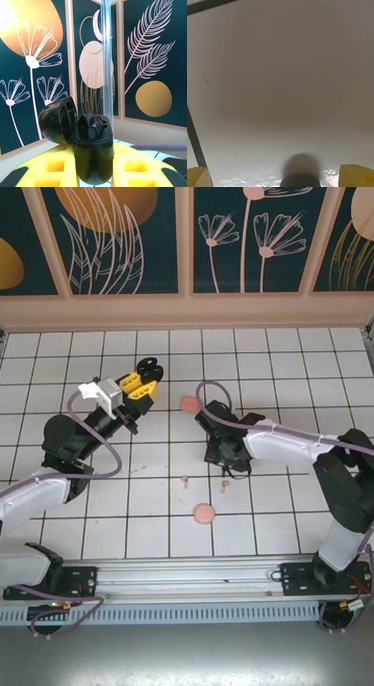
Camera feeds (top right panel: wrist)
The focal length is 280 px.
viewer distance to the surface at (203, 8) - 0.11 m
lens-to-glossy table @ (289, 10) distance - 0.11 m
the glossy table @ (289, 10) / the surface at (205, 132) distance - 0.06 m
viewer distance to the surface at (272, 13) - 0.11 m
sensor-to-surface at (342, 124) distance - 0.11 m
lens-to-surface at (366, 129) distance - 0.11 m
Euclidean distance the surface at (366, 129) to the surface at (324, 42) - 0.04 m
